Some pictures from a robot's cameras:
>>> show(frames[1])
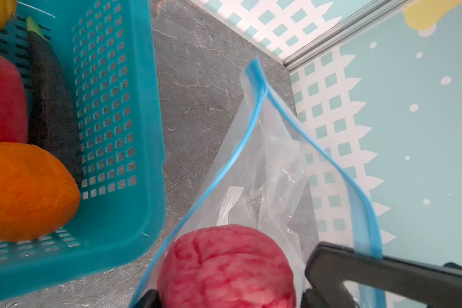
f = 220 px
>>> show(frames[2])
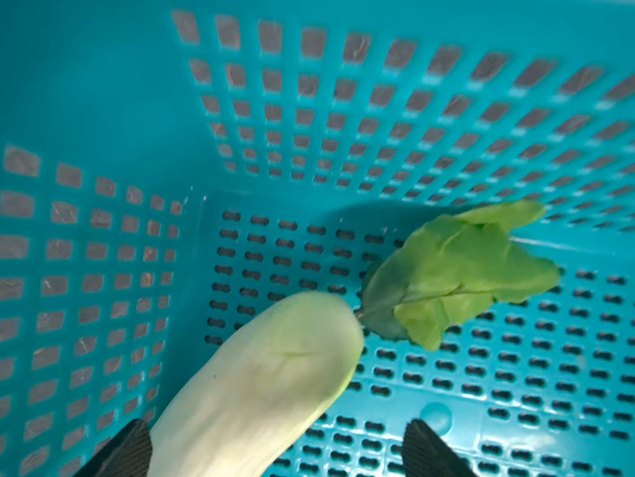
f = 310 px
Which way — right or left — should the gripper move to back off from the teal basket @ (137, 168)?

right

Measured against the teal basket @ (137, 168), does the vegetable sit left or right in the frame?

right

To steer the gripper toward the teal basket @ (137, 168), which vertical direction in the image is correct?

up

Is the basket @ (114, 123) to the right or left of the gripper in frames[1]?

left

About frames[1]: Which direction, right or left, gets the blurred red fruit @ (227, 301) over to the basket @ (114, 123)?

left

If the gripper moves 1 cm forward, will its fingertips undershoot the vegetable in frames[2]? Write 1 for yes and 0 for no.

1

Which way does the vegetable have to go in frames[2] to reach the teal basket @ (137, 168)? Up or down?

up

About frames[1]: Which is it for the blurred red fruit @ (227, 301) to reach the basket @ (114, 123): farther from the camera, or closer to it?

farther

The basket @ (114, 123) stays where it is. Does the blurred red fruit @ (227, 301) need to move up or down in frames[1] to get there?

up

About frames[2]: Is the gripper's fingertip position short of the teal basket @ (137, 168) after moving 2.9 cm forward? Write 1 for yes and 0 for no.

1

